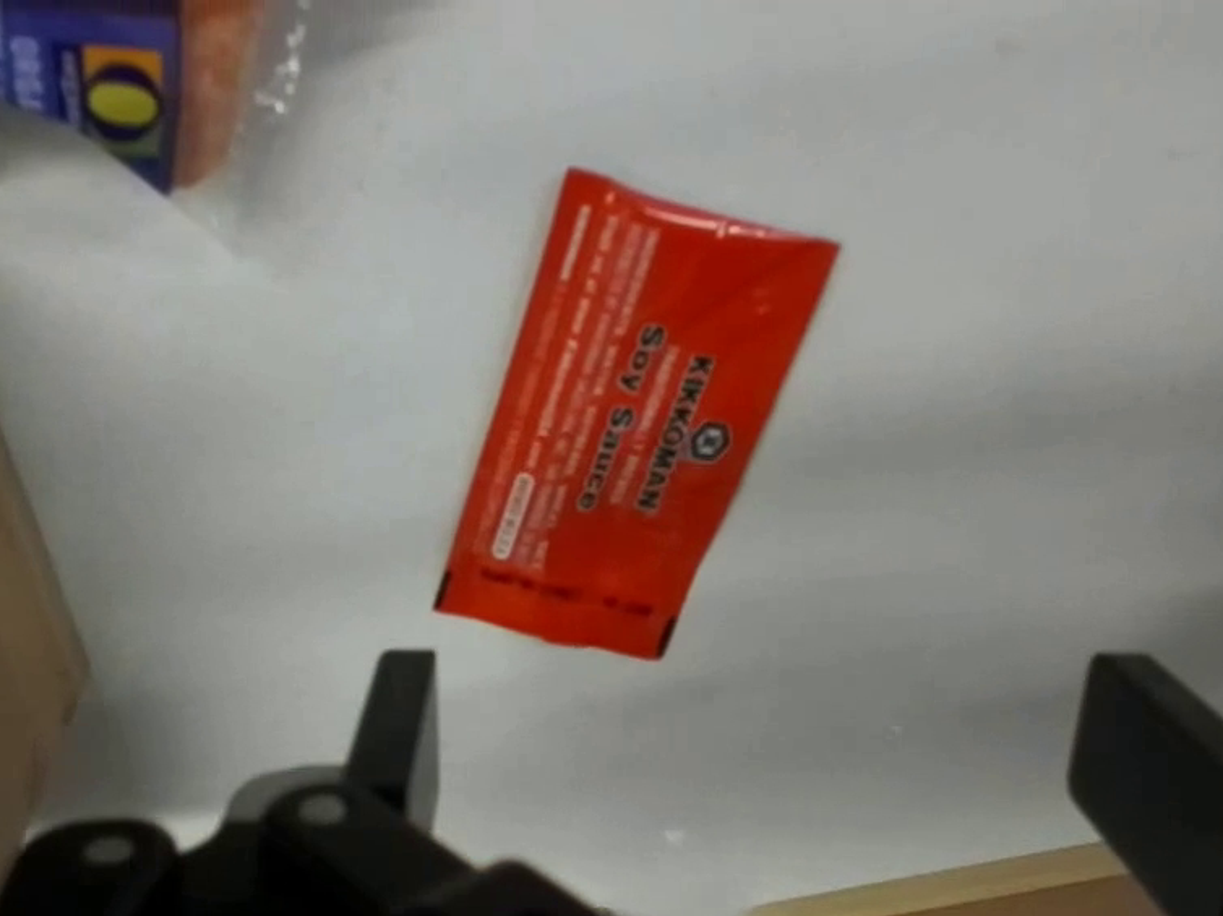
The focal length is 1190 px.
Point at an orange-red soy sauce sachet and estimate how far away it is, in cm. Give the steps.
Position in the image: (636, 422)
Endpoints: (501, 385), (750, 461)
Span in pixels = sqrt((750 - 501)^2 + (461 - 385)^2) = 260 px
Real span ≈ 4.5 cm
Depth = focal length * real span / span in pixels = 1190 * 4.5 / 260 = 20.6 cm
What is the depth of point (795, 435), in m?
0.21
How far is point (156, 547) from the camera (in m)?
0.21
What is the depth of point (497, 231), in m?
0.18
